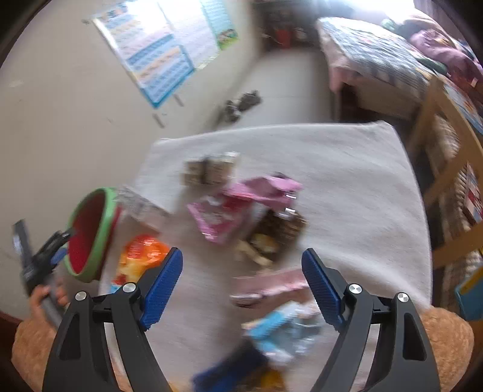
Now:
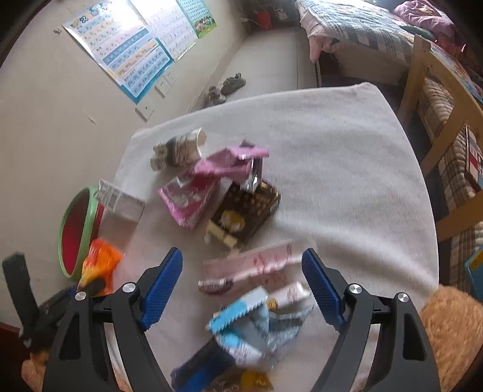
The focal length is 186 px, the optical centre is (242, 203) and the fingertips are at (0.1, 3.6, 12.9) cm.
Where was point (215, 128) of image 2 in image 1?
[245, 152]
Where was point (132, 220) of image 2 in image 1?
[158, 230]
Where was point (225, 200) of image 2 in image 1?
[260, 225]
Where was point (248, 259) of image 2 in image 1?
[278, 277]
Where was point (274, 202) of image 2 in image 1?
[300, 229]
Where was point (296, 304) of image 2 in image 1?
[317, 314]
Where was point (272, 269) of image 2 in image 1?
[299, 286]
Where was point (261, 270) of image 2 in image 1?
[291, 287]
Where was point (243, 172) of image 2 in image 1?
[283, 202]
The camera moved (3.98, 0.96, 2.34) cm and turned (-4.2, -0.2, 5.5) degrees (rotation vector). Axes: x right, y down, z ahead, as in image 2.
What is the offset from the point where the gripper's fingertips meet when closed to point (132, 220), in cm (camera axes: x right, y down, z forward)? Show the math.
Same point in image 1: (158, 230)
Lens distortion: too large to triangulate
Estimated depth ≈ 25.4 cm
Right of the camera ≈ -17.2 cm
Down from the camera ≈ 2.6 cm
From the fingertips = (right, down, depth) - fingertips = (-17.2, 2.6, 25.4) - (0.1, 3.6, 12.9) = (-17.3, -1.0, 12.5) cm
Between the fingers? no
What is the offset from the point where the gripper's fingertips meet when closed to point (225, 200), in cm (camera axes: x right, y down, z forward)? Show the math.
Same point in image 1: (260, 225)
Lens distortion: small
Without the rotation = (260, 225) rotated by (4.2, 0.2, -5.5) degrees = (262, 209)
Shift in x = 262 - 225 = 37 px
Pixels from centre = 262 - 242 = 20 px
Depth = (focal length × move right - pixels from centre × move ahead) / shift = (186 × 3.98 - 20 × 2.34) / 37 = (740.28 - 46.8) / 37 = 693.48 / 37 = 18.7 cm
Right of the camera = (x - centre x) × depth / focal length = (225 - 242) × 18.7 / 186 = -1.7 cm
Down from the camera = (y - centre y) × depth / focal length = (200 - 203) × 18.7 / 186 = -0.3 cm
From the fingertips = (right, down, depth) - fingertips = (-1.7, -0.3, 18.7) - (0.1, 3.6, 12.9) = (-1.8, -3.9, 5.8) cm
Between the fingers? no
